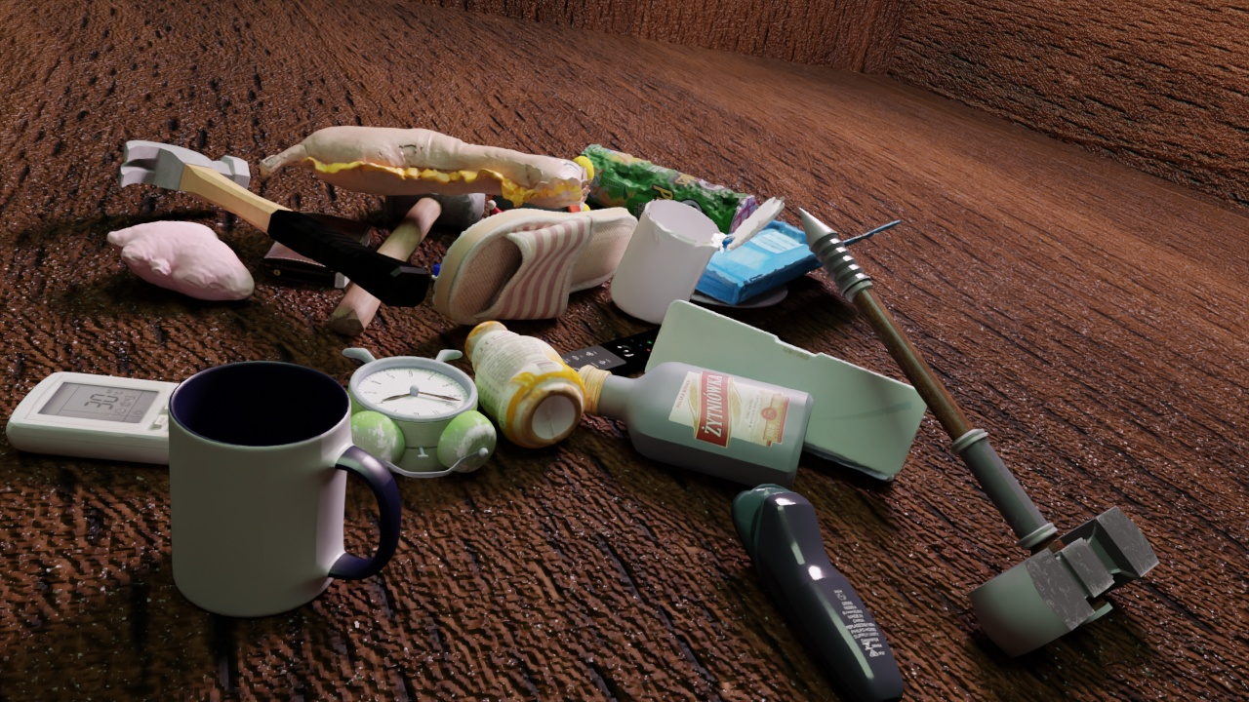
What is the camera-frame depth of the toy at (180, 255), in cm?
69.2
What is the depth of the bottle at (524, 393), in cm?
61.6
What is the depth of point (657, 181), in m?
1.041
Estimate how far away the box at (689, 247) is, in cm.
80.6
